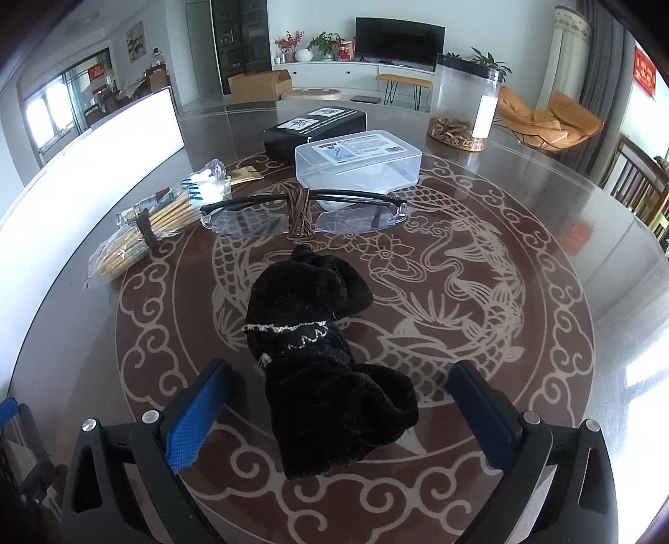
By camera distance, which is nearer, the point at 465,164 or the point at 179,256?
the point at 179,256

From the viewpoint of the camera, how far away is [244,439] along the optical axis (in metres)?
0.10

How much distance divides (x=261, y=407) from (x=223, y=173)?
16.2cm

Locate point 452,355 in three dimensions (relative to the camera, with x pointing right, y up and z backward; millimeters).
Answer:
(57, -34, -118)

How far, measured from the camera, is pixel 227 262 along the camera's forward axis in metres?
0.15

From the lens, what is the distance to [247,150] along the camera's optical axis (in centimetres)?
25.3

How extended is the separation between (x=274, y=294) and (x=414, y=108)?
2.65 meters

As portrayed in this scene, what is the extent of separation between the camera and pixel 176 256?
0.16 m

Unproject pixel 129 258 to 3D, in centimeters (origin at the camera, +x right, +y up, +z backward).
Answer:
(-15.3, 2.2, -14.2)

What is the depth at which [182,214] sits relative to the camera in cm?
15.3

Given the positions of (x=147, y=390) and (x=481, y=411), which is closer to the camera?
(x=481, y=411)

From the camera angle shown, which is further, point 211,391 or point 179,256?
point 179,256

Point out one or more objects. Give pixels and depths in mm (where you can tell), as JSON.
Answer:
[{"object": "box", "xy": [359, 161], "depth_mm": 164}, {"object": "black velvet pouch", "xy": [322, 359]}, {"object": "table", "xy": [543, 234], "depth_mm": 175}]

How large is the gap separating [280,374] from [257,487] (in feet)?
0.19

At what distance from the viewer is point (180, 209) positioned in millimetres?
150

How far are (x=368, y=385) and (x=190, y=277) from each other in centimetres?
13.1

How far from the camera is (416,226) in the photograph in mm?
172

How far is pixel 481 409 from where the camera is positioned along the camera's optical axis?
0.249 feet
